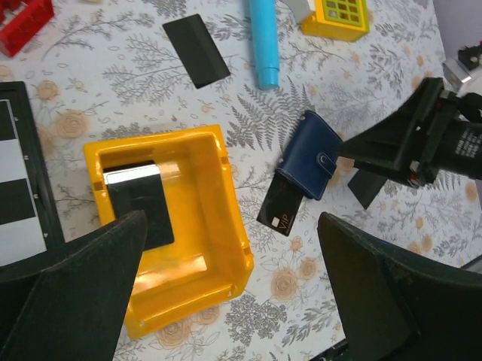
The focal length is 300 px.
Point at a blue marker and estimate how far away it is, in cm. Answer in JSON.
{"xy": [260, 13], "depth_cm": 37.1}
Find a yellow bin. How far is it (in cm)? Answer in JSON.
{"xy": [186, 276], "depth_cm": 32.7}
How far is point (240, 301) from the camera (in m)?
0.353
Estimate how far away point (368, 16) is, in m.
0.501
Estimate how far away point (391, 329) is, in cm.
8.1
